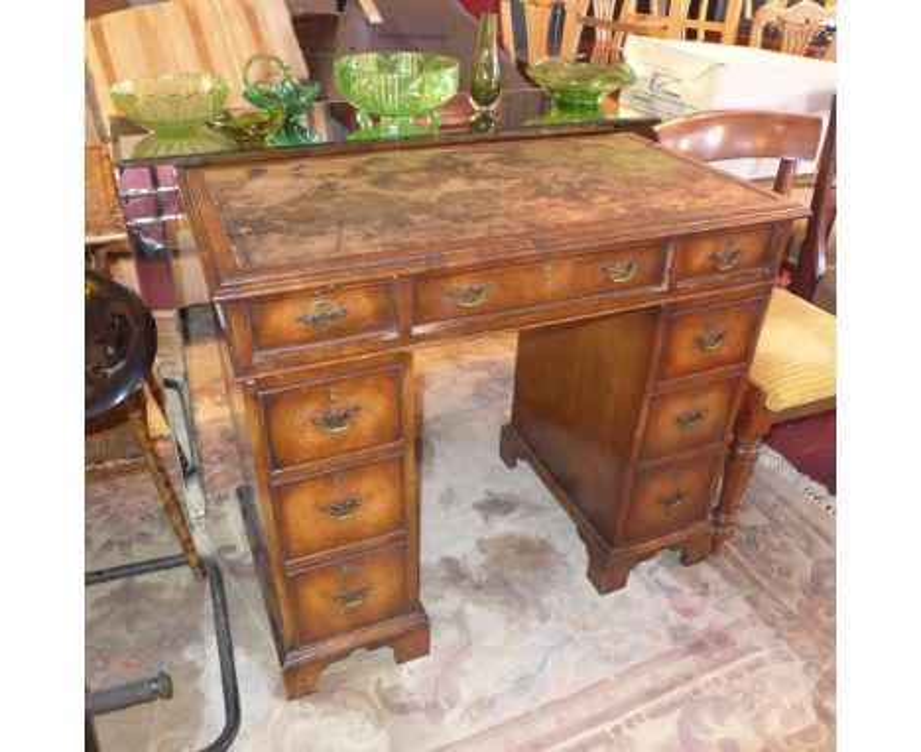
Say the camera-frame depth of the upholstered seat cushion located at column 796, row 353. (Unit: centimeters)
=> Its depth is about 204.4 cm.
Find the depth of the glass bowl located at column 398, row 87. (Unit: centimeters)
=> It's about 194.0 cm away.
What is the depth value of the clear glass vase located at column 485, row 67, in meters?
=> 2.079 m from the camera.
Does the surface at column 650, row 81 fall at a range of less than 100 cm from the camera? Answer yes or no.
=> No
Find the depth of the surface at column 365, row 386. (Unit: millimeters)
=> Around 1645 mm.
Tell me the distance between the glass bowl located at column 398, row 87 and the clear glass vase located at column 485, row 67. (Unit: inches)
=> About 9.2 in, straight-line.
